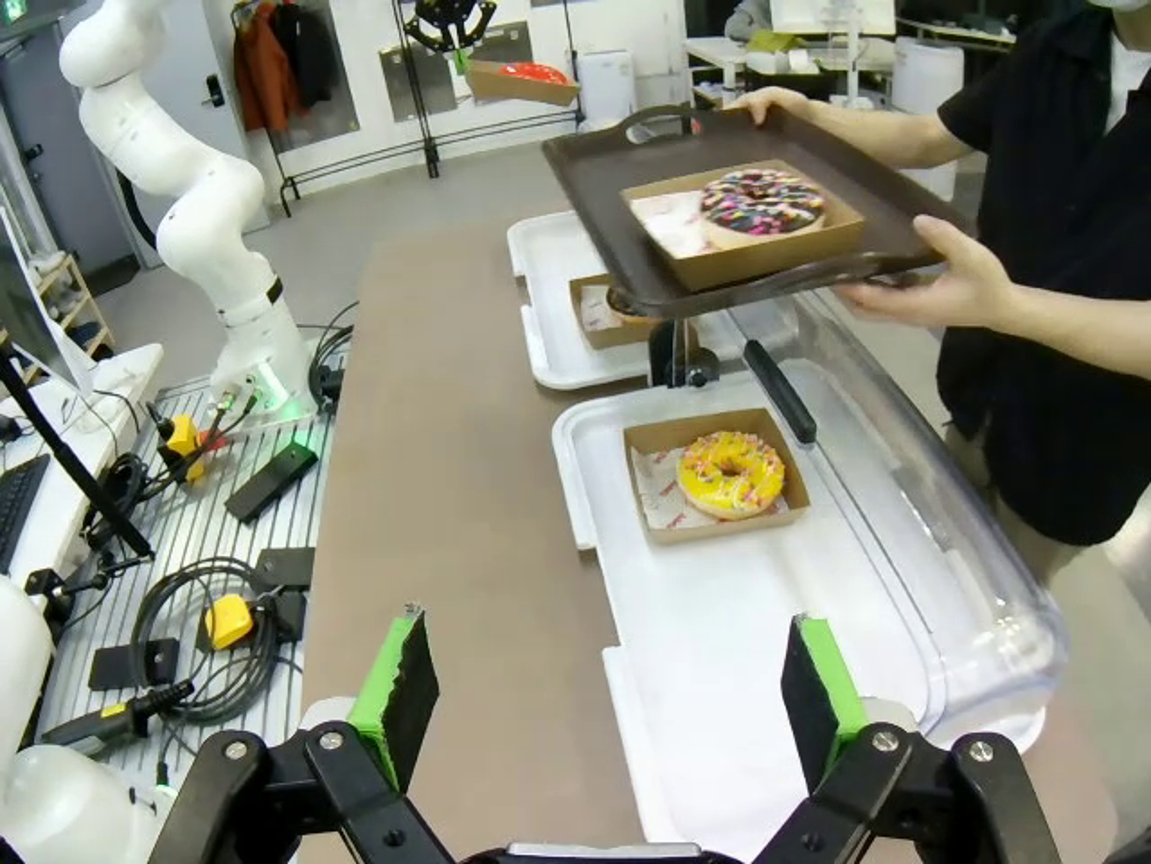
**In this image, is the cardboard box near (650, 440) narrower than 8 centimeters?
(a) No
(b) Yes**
a

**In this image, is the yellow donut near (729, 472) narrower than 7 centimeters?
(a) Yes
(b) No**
b

